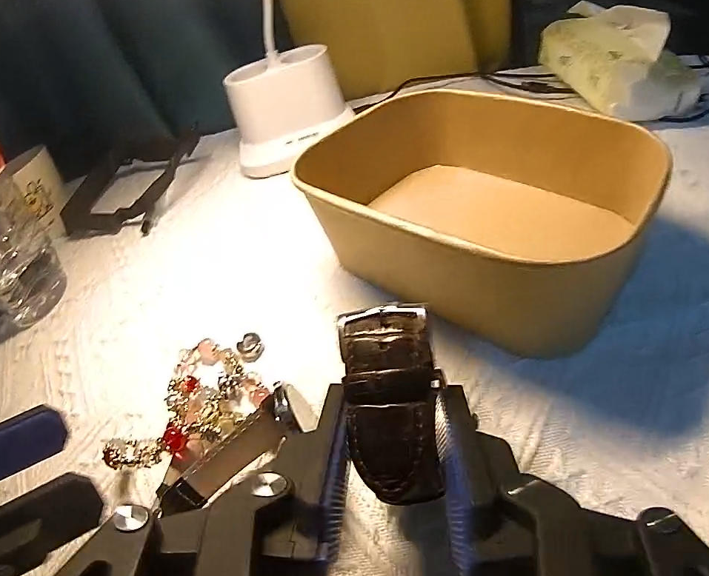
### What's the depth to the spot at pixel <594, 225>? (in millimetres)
202 millimetres, roughly.

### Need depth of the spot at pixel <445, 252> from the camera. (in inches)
5.9 inches, roughly.

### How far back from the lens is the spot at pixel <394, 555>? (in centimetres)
Its depth is about 12.7 centimetres.

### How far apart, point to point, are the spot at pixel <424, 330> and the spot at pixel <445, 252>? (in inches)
I get 1.7 inches.

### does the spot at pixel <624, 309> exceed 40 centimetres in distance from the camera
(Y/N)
N

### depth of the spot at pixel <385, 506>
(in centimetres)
14.1 centimetres, roughly.

